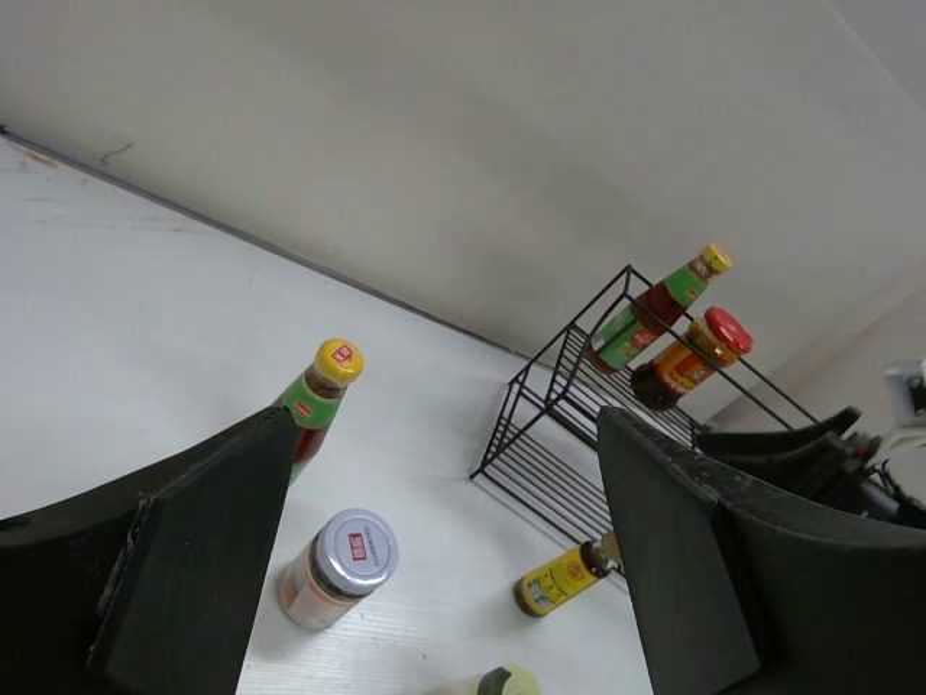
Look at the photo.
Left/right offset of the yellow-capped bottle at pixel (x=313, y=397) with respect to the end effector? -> left 4.0 inches
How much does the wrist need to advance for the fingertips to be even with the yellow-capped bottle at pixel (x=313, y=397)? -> 5.8 inches
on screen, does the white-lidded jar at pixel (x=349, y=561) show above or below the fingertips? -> below
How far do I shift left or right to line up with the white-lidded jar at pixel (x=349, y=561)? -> left 3.1 inches
